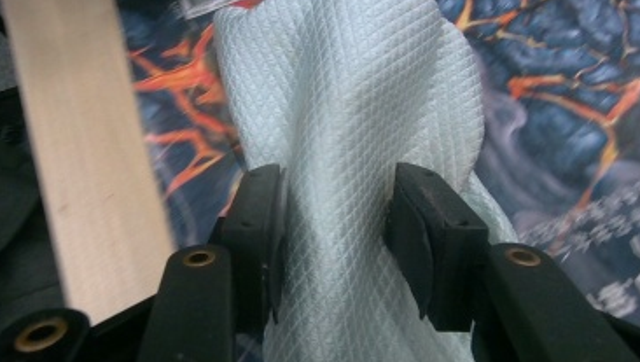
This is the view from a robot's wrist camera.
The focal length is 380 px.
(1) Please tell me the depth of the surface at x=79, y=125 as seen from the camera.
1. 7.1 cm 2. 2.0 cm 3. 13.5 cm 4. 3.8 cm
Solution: 3. 13.5 cm
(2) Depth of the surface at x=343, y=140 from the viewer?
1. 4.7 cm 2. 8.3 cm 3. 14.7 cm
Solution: 2. 8.3 cm
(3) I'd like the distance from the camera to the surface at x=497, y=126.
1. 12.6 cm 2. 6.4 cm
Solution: 1. 12.6 cm
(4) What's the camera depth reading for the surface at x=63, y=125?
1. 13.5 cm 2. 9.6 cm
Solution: 1. 13.5 cm
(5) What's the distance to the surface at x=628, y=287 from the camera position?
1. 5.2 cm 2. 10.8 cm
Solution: 2. 10.8 cm
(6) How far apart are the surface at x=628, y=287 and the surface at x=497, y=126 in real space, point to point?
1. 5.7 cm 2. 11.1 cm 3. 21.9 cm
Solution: 1. 5.7 cm
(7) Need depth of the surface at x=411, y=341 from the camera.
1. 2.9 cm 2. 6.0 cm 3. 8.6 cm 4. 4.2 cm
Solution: 3. 8.6 cm
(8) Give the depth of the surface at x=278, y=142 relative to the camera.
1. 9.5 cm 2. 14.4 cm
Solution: 1. 9.5 cm
